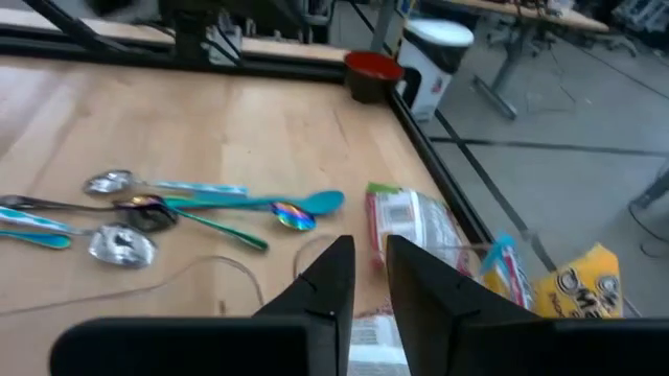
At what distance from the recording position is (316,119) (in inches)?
22.40

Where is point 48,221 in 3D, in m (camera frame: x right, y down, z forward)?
(-0.277, 0.031, 0.322)

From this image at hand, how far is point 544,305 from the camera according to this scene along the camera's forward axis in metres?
0.269

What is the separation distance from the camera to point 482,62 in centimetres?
364.7

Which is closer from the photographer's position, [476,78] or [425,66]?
[425,66]

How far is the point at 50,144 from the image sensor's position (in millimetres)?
410

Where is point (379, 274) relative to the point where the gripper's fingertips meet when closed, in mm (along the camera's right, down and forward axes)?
(35, 70, 243)

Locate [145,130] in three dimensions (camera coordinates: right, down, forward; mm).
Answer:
(-263, -82, 464)

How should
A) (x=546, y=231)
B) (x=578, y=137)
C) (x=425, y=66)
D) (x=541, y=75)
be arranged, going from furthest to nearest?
(x=541, y=75), (x=578, y=137), (x=425, y=66), (x=546, y=231)

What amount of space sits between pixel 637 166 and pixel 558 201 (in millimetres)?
1106

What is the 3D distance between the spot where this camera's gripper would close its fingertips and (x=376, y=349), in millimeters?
120

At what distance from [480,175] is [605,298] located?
6.427ft

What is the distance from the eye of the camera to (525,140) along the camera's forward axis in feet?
8.305

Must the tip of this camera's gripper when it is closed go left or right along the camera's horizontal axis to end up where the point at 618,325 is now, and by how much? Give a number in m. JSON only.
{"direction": "right", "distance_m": 0.018}

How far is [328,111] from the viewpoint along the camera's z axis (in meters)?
0.597

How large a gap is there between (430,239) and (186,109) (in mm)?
408

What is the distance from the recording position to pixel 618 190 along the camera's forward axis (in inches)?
88.68

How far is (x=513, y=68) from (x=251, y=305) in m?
3.112

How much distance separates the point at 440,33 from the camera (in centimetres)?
200.9

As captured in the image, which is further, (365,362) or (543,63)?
(543,63)

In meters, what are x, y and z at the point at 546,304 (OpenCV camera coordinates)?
(0.167, 0.092, 0.267)

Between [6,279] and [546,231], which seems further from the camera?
[546,231]

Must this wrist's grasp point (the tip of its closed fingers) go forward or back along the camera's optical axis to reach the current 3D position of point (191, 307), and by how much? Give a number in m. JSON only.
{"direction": "forward", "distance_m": 0.193}

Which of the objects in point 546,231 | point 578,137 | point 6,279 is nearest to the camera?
point 6,279

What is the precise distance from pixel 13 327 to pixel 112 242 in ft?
0.294

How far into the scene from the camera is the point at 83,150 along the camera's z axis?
1.355 feet

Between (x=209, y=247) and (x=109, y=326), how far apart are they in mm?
337
